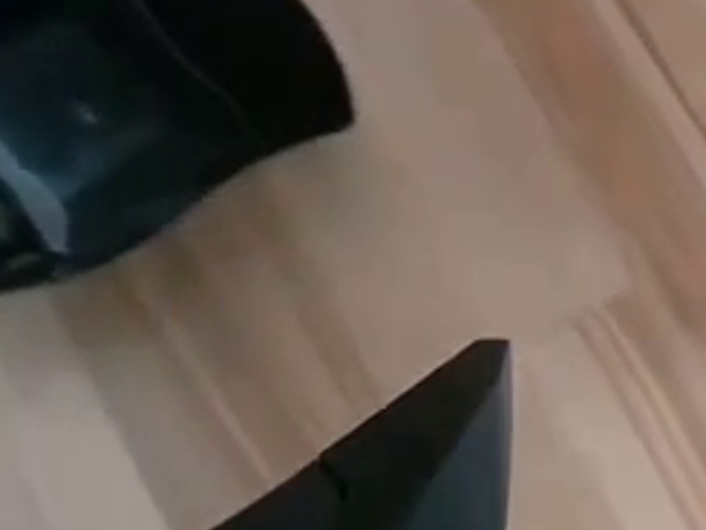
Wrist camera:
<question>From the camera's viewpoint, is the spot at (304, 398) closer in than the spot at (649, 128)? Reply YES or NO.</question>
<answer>YES</answer>
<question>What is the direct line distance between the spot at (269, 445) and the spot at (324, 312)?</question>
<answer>About 3 centimetres, straight-line.</answer>
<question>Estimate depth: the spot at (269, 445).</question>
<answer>About 22 centimetres from the camera.</answer>
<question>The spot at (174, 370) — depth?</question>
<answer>22 centimetres or so.</answer>
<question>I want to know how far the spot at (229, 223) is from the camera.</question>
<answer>23 centimetres or so.</answer>
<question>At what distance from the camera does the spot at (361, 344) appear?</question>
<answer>Around 23 centimetres.</answer>
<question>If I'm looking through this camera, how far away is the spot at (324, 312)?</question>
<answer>Depth: 23 centimetres.</answer>
